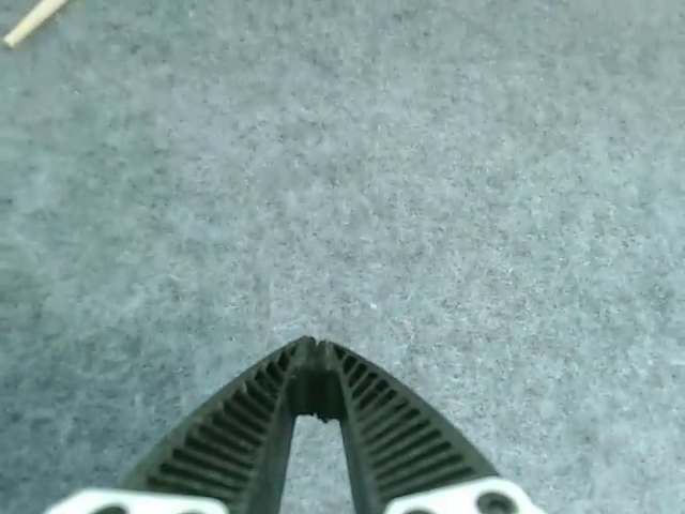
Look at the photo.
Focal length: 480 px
Given the spot at pixel x=543, y=155 and the spot at pixel x=218, y=369, the farther one from the lens is the spot at pixel x=543, y=155.
The depth at the spot at pixel x=127, y=394 is 15.2cm.
The actual distance between the spot at pixel x=501, y=499 and the spot at pixel x=621, y=50 is close to 30.3cm.
The vector from the spot at pixel x=127, y=394 to the spot at pixel x=218, y=369 has a length of 2.8cm.
In the comparison between the spot at pixel x=621, y=50 and the spot at pixel x=501, y=499, the closer to the camera is the spot at pixel x=501, y=499.
